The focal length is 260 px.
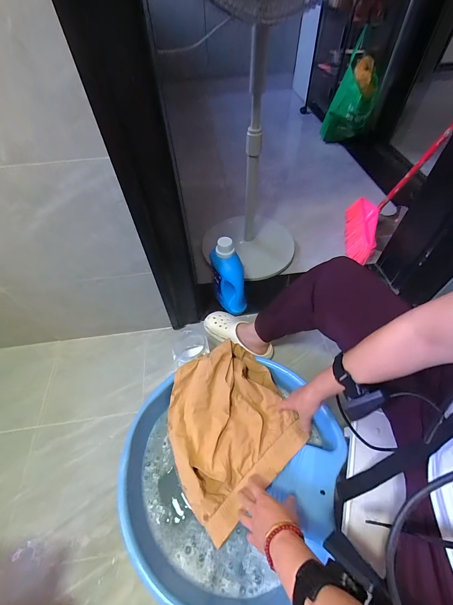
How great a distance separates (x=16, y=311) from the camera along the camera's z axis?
0.778 m

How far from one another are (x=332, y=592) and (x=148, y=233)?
0.639 meters

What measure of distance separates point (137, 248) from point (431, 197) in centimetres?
94.7

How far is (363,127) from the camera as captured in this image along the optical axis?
1695 mm

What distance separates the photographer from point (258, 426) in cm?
60.2

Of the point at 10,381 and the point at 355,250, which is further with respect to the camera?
the point at 355,250

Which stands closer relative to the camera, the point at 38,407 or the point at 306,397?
the point at 306,397

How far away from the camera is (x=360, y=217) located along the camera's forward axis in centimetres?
110.1

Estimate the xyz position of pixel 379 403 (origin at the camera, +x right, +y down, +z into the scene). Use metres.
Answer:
(0.225, 0.148, 0.390)

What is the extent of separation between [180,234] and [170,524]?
2.100 feet

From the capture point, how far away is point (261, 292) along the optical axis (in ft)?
3.290

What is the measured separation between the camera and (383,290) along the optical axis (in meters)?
0.482

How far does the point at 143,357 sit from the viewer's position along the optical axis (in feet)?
2.825

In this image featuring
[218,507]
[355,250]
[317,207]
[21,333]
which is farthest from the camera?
[317,207]

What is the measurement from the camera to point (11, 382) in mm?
829

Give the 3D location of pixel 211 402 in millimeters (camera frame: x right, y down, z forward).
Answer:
(-34, 232, 617)

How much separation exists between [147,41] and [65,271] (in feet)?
1.700

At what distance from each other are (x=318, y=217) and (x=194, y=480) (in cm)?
125.4

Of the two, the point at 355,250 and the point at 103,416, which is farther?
the point at 355,250

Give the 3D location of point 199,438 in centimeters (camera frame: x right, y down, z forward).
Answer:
(-6.1, 30.4, 59.4)

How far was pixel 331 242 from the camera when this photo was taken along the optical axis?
1.262 metres

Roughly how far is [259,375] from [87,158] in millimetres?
583

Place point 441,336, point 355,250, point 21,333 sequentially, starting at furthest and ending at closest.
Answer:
point 355,250, point 21,333, point 441,336
